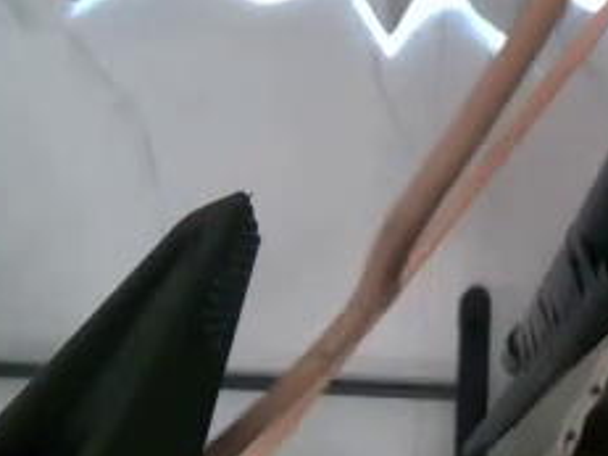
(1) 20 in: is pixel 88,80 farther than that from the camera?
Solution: yep
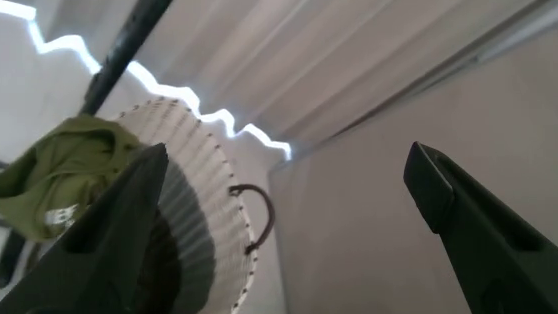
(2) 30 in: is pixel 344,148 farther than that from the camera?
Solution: yep
